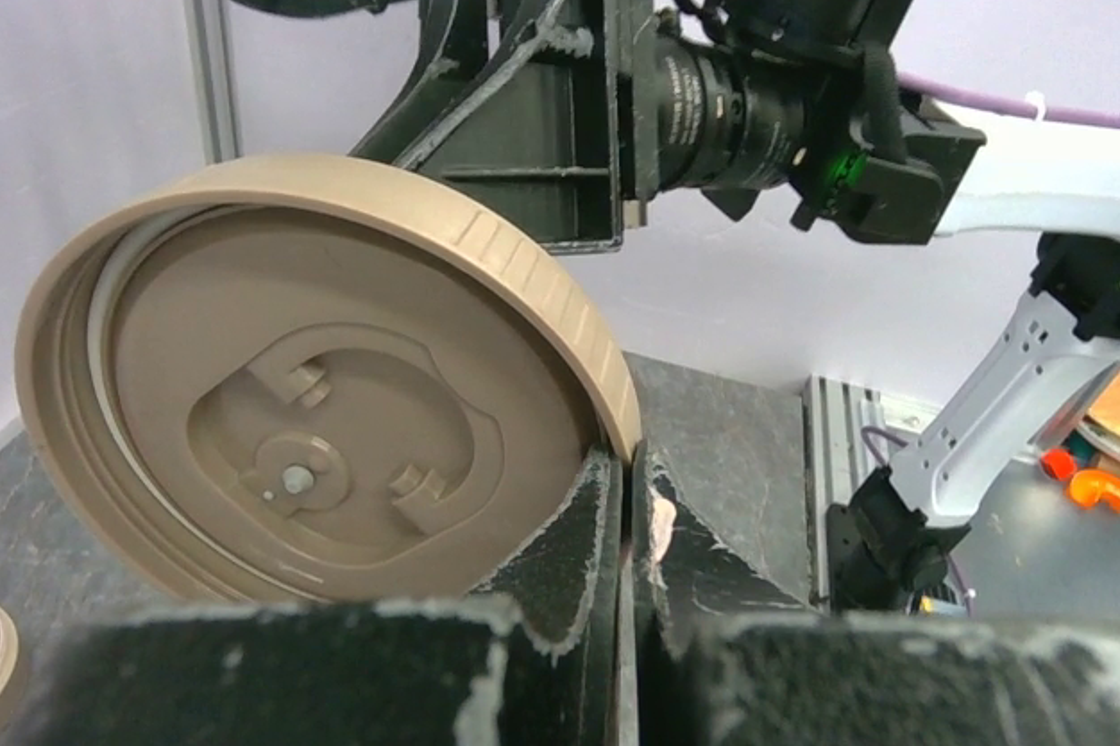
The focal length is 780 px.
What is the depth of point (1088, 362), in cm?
49.7
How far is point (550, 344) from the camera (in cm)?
13.4
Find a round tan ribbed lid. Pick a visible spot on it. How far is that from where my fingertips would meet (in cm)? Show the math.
Where the fingertips would meet: pixel (628, 458), depth ≈ 14.9 cm
Round tan ribbed lid: pixel (322, 381), depth ≈ 14.9 cm
Forward = object depth - fingertip depth = 14.9 - 14.9 = 0.0 cm
Right of the fingertips ≈ -5.9 cm
Down from the fingertips ≈ -1.5 cm
Distance = √(forward² + right² + down²) = √(0.0² + (-5.9)² + (-1.5)²) = 6.1 cm
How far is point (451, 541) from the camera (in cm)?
16.6
